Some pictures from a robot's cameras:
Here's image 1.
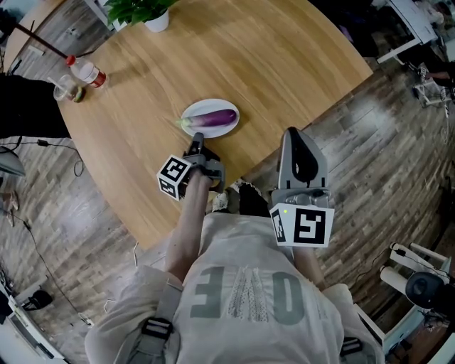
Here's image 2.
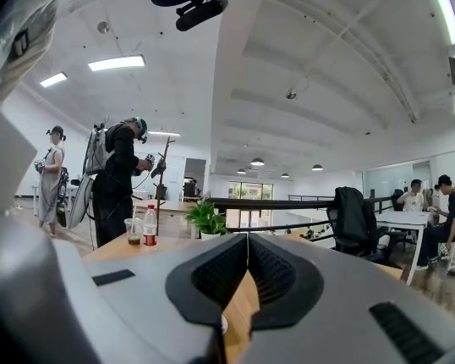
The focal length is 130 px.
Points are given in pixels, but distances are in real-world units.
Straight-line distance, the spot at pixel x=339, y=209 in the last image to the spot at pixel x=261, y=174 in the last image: 643 centimetres.
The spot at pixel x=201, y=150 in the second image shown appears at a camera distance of 569 centimetres.
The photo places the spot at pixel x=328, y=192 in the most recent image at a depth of 536 centimetres.
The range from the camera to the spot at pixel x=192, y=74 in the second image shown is 248 centimetres.
